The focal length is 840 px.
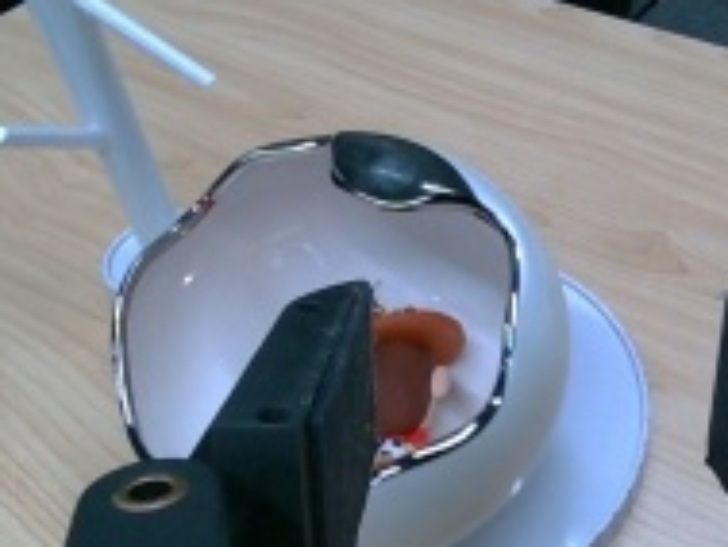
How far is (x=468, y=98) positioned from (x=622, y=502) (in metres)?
0.264

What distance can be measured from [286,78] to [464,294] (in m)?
0.252

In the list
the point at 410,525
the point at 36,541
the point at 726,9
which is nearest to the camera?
the point at 410,525

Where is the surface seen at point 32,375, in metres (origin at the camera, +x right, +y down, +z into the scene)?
(-0.137, 0.044, 0.371)

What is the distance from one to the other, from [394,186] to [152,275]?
9.0 centimetres

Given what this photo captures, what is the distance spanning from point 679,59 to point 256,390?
438 millimetres

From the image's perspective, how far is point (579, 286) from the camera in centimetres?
33.2

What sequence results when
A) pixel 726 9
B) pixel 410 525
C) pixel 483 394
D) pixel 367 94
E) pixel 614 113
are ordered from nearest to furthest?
pixel 410 525
pixel 483 394
pixel 614 113
pixel 367 94
pixel 726 9

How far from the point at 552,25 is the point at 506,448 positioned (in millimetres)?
355

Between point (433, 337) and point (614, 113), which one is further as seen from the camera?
point (614, 113)

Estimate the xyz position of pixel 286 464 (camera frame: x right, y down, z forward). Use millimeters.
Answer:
(-6, 17, 74)

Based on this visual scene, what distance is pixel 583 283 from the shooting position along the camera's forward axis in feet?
1.156

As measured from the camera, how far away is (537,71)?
1.540 ft

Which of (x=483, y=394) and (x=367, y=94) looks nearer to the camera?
(x=483, y=394)

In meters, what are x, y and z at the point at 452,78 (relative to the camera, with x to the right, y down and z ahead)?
(0.052, -0.110, 0.478)

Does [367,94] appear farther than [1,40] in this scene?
No

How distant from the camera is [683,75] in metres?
0.446

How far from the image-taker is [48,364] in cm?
37.5

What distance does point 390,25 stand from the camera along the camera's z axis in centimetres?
52.9

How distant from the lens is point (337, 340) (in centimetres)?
9.2

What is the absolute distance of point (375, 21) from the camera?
21.13 inches

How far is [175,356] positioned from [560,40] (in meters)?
0.317

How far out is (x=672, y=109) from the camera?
1.398 ft
